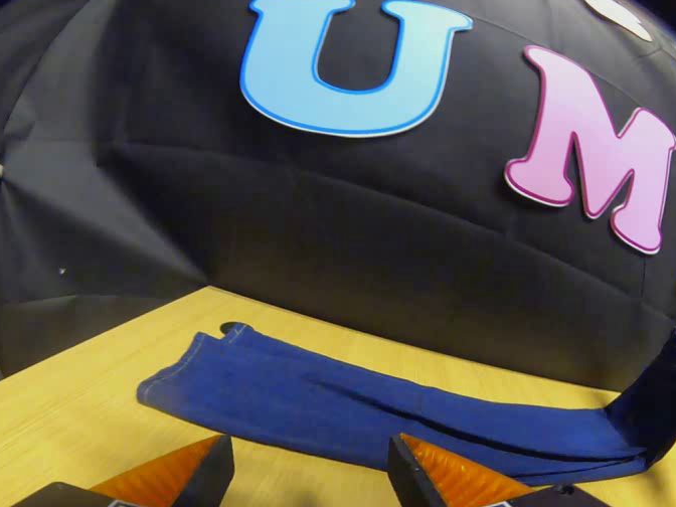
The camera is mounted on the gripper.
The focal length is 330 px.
> In three-dimensional space, how far apart are the surface at column 563, row 117 and the black cloth wall located at column 297, row 228?
447 mm.
> Distance, the surface at column 567, row 465 to the pale yellow wooden table located at column 75, row 420?
551 mm.
> the black cloth wall located at column 297, row 228 or the dark blue denim jeans located at column 377, row 415 nearer to camera
The dark blue denim jeans.
> Tell me which of the pale yellow wooden table located at column 75, row 420 and the surface at column 419, row 191 is more distant from the lens.
The surface at column 419, row 191.
> Give me the range from the camera to the surface at column 567, row 465.
233 mm.
> As seen in the photo, which lies farther from the camera: the surface at column 563, row 117 or the surface at column 379, row 494?
The surface at column 563, row 117.
> The surface at column 334, row 476 or the surface at column 128, row 251: which one is nearer the camera?
The surface at column 334, row 476.
